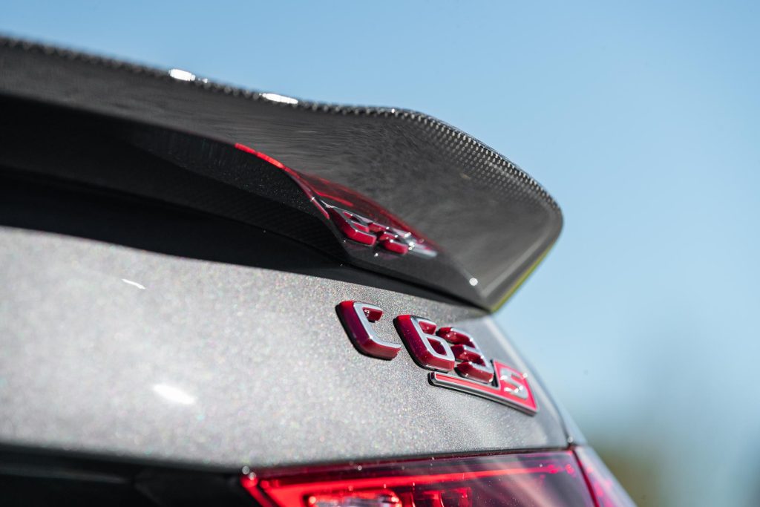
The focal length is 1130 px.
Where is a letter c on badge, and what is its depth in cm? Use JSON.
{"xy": [365, 329], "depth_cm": 57.3}
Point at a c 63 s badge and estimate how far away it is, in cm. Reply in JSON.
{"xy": [440, 355], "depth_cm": 61.0}
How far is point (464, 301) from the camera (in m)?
0.723
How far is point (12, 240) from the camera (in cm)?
49.4
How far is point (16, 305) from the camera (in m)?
0.481
